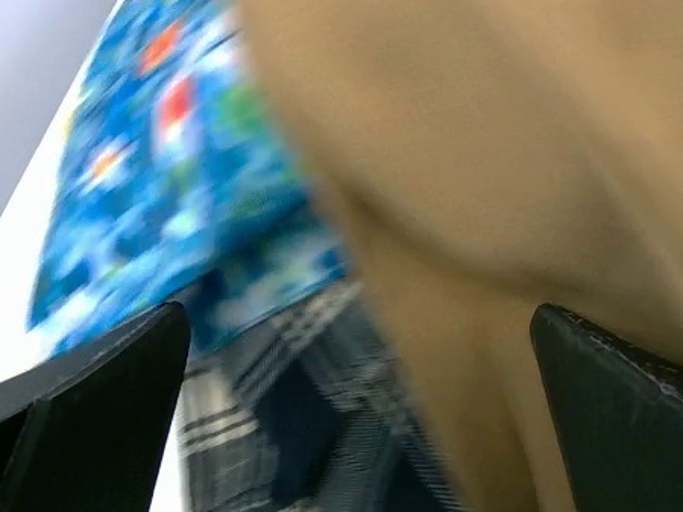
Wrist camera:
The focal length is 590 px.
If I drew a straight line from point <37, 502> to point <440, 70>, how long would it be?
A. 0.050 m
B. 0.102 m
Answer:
B. 0.102 m
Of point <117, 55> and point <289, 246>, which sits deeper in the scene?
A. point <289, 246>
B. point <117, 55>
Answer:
B. point <117, 55>
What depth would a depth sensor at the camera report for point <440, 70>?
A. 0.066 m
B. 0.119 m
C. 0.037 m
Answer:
B. 0.119 m
